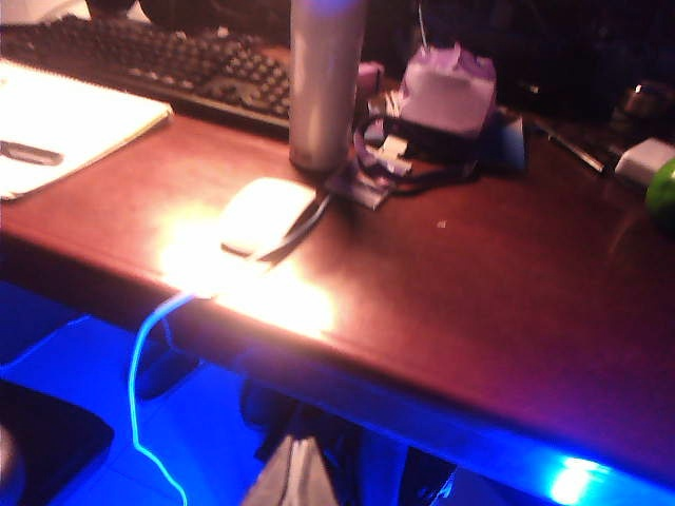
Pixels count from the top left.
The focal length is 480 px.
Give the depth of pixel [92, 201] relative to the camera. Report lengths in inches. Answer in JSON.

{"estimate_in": 16.7}

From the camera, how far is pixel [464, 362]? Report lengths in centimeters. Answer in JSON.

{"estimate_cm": 32.3}

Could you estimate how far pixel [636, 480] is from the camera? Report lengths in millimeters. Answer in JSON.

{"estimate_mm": 274}

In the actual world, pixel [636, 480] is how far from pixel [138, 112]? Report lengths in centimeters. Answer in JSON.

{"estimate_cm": 56.8}

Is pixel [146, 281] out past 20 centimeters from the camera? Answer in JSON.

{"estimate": true}

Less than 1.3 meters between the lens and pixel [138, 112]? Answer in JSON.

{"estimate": true}

